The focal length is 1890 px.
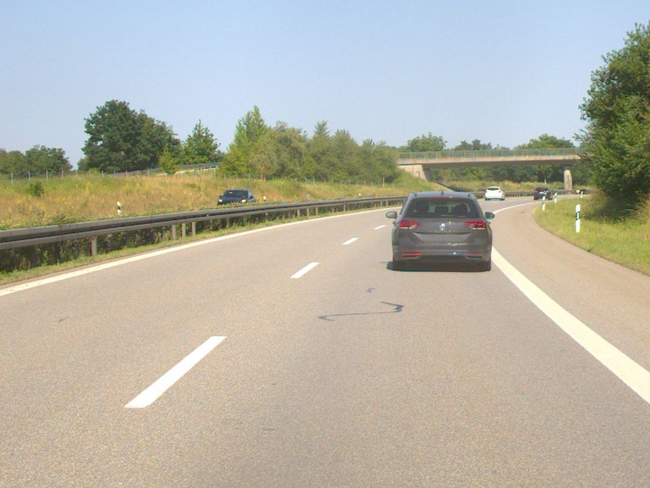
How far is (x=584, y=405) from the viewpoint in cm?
1311

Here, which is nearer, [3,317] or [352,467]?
[352,467]

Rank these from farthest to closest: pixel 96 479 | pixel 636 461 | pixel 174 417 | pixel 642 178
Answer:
1. pixel 642 178
2. pixel 174 417
3. pixel 636 461
4. pixel 96 479

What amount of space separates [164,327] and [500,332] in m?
3.41

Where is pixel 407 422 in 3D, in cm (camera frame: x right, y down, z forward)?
(53, 113, 1207)

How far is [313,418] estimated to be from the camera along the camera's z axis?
12.3 metres

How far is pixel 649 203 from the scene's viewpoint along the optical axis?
252 ft

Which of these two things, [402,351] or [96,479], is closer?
[96,479]

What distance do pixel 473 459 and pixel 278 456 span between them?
3.56 feet

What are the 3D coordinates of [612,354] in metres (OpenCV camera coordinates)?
(2.58, 0.99, 16.85)

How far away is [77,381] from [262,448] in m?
3.67

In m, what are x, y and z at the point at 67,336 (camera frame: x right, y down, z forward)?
(-2.49, 0.88, 18.39)

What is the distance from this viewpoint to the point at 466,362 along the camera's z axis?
635 inches

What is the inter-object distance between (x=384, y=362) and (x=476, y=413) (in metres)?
3.59

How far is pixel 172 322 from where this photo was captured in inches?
796

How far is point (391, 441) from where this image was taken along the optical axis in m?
11.2

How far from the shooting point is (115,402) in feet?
42.5

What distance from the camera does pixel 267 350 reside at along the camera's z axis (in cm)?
1702

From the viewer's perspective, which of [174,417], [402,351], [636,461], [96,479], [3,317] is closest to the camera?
[96,479]

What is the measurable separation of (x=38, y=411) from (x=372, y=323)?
8.47 metres

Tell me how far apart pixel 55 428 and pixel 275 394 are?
234 centimetres

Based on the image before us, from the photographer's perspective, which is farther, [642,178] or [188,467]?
[642,178]

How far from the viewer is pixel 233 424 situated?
38.8 ft
